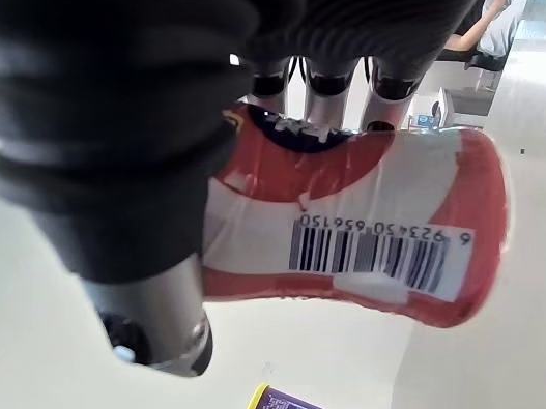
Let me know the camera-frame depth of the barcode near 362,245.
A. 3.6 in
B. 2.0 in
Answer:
A. 3.6 in
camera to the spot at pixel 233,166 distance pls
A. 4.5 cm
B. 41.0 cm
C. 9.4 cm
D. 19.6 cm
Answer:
C. 9.4 cm
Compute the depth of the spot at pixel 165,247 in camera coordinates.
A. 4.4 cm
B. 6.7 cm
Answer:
B. 6.7 cm
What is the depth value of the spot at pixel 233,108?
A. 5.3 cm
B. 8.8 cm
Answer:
B. 8.8 cm
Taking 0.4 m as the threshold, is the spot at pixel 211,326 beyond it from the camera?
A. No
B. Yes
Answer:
B. Yes
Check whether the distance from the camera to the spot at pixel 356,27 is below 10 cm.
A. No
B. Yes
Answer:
B. Yes
